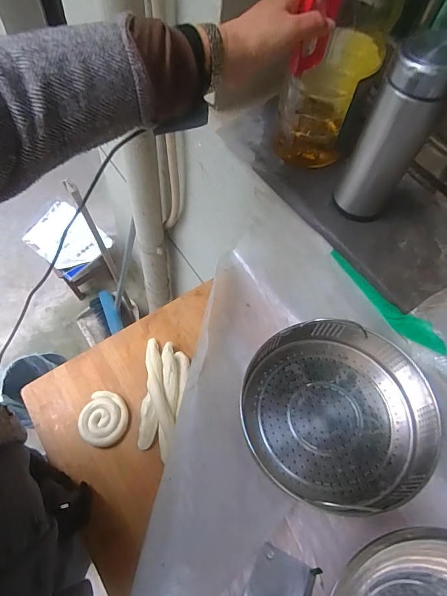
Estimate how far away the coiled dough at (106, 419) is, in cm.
59.6
